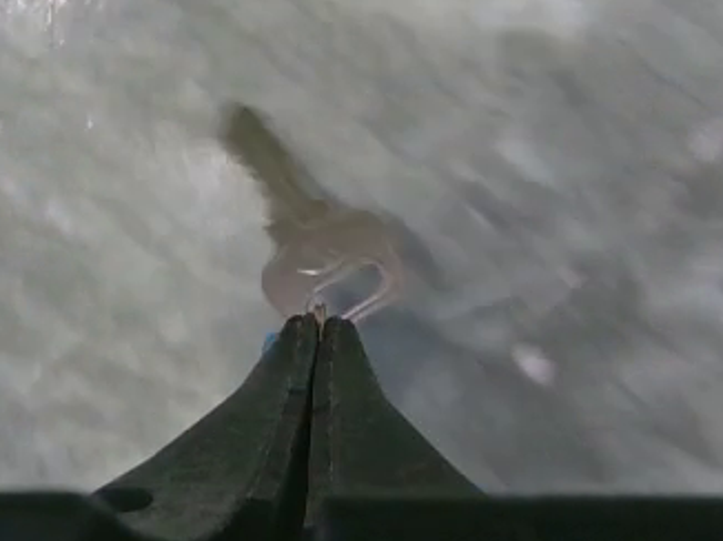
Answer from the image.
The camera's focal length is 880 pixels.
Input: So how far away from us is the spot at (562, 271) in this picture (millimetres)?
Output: Approximately 175 millimetres
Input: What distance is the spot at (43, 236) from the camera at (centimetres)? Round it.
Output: Approximately 19 centimetres
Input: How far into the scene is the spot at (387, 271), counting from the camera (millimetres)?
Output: Approximately 180 millimetres
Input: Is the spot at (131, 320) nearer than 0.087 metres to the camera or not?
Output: No
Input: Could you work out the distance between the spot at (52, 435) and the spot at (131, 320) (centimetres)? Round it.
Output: Approximately 4 centimetres
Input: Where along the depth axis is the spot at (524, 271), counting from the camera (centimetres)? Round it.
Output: Approximately 18 centimetres
